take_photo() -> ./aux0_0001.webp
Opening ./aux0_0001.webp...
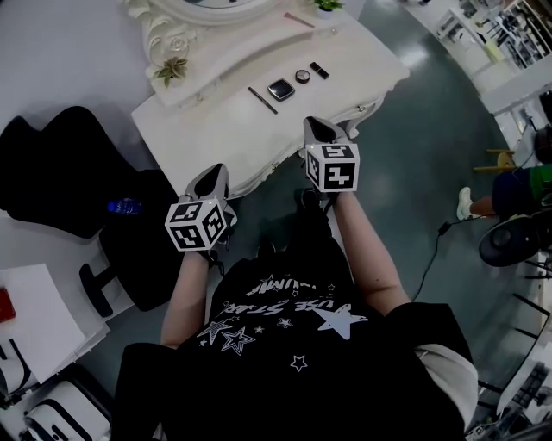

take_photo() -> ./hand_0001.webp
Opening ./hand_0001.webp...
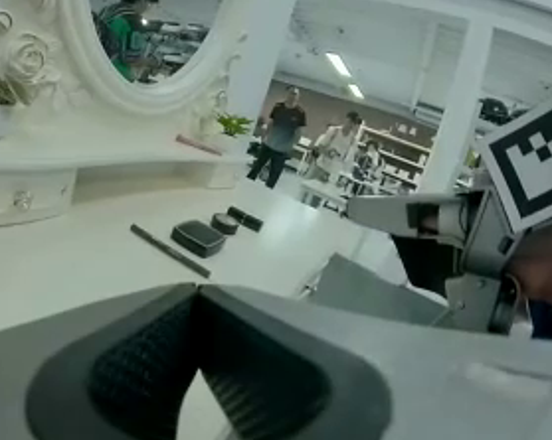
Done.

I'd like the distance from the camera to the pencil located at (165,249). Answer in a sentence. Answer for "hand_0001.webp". The pencil located at (165,249) sits about 381 millimetres away.
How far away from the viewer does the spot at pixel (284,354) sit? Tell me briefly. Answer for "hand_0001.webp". Approximately 80 millimetres.
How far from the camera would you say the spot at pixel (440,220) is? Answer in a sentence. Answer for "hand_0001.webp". It's about 218 millimetres away.
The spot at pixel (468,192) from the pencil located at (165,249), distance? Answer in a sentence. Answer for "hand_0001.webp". It comes to 333 millimetres.
